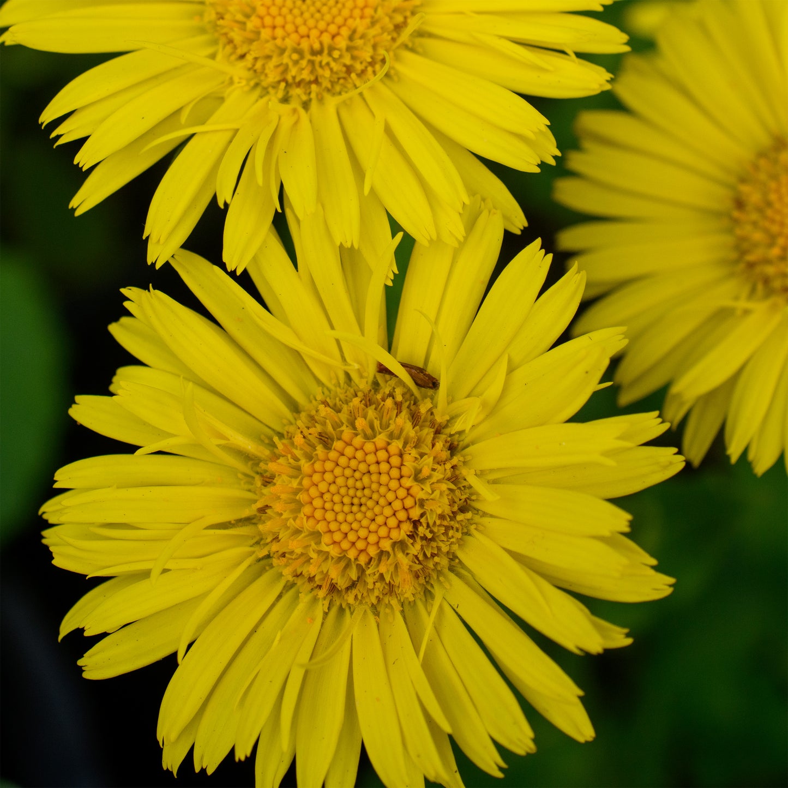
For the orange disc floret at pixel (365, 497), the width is 0.017 m.
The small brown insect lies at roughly 0.092 m from the camera.
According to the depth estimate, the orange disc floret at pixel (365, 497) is 0.092 m from the camera.
